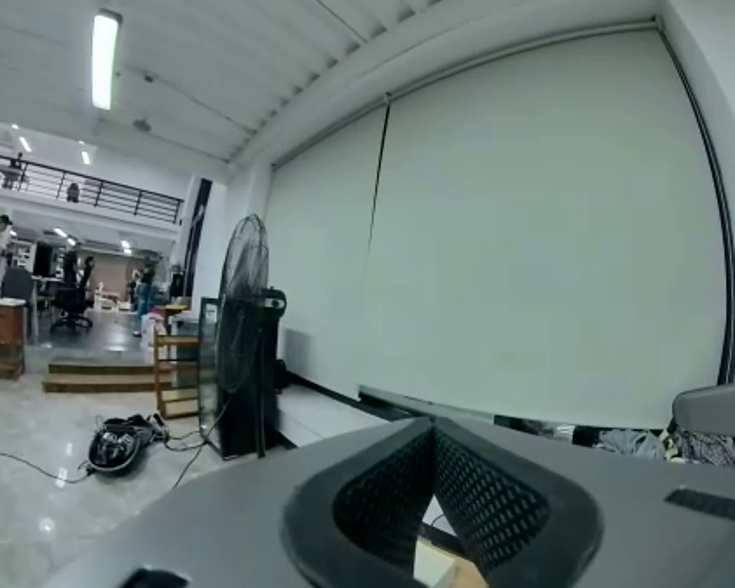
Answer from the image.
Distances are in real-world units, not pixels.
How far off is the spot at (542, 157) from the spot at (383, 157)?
3.2ft.
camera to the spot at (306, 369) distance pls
6.4ft.
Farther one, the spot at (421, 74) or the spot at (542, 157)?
The spot at (421, 74).
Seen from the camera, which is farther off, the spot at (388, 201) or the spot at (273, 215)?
The spot at (273, 215).
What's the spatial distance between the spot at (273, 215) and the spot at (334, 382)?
6.0ft.
